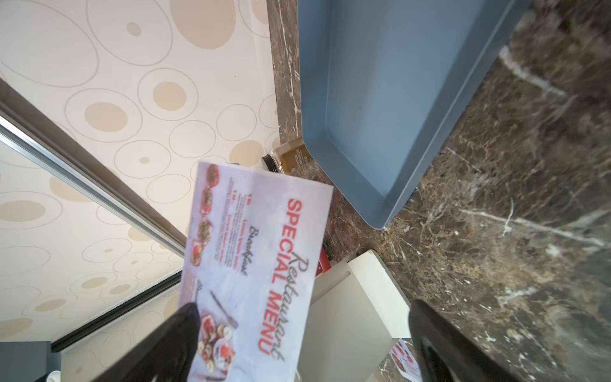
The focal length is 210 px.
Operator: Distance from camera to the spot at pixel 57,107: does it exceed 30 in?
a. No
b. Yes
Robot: a
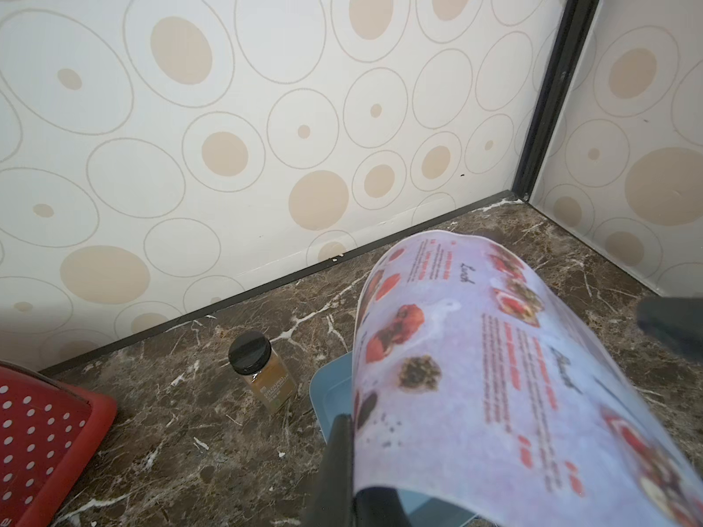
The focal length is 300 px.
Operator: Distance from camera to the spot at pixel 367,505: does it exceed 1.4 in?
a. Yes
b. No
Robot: a
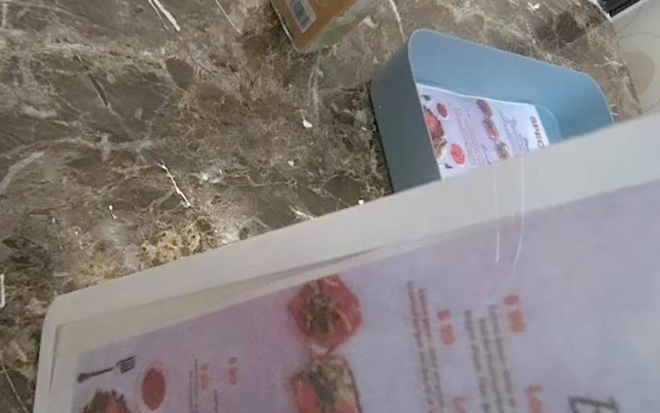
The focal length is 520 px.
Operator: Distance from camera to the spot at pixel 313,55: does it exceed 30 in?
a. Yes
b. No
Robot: b
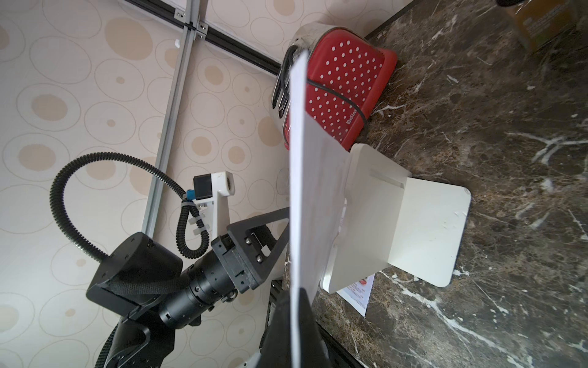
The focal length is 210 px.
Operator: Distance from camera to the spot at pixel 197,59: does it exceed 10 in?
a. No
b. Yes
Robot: b
